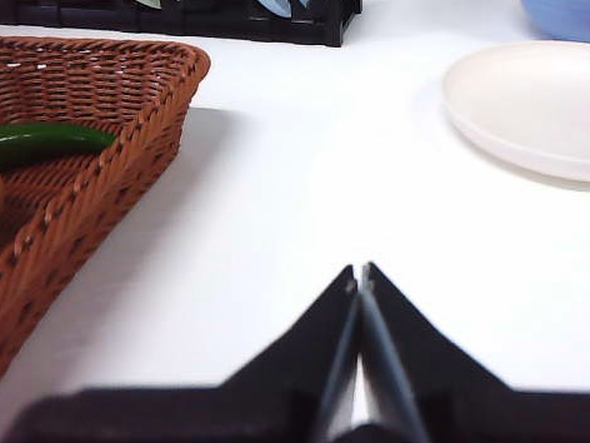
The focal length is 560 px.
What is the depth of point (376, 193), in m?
0.37
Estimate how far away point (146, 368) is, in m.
0.26
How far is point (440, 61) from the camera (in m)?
0.56
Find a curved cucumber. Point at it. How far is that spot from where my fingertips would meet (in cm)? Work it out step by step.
Where the fingertips would meet: at (365, 305), depth ≈ 12.3 cm
Curved cucumber: at (14, 145), depth ≈ 35.3 cm
Forward = object depth - fingertip depth = 35.3 - 12.3 = 23.0 cm
Right of the fingertips ≈ -21.7 cm
Down from the fingertips ≈ -4.5 cm
Distance = sqrt(forward^2 + right^2 + down^2) = sqrt(23.0^2 + (-21.7)^2 + (-4.5)^2) = 31.9 cm
